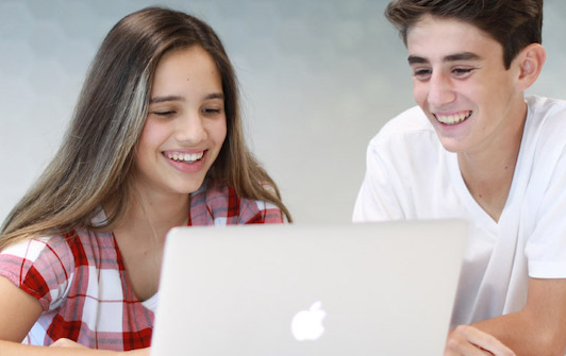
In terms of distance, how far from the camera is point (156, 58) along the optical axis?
1.71 meters

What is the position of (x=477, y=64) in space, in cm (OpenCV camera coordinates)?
(36, -21, 172)

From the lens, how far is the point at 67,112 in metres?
3.00

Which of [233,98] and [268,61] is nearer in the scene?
[233,98]

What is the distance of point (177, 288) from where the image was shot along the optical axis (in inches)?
42.1

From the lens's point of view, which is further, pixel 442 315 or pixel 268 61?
pixel 268 61

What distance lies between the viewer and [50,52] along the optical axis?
117 inches

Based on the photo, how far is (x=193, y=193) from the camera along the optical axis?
1.93 metres

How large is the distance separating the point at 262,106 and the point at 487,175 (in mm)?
1421

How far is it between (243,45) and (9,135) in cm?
82

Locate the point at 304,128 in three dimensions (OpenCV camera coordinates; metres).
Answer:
(0.08, -0.17, 3.21)

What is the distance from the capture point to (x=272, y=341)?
114 centimetres

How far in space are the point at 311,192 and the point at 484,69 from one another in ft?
5.08

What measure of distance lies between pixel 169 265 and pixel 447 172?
3.21 ft

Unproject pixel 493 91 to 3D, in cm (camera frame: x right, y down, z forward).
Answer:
(40, -16, 174)

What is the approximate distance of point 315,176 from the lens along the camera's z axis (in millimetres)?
3230

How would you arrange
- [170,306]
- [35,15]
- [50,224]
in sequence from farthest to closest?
[35,15] → [50,224] → [170,306]

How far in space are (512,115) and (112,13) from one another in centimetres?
160

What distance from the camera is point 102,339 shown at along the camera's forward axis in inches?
67.0

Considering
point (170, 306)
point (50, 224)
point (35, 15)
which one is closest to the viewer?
point (170, 306)

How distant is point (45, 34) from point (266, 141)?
807mm

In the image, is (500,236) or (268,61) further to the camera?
(268,61)

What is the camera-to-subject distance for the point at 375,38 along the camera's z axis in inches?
127
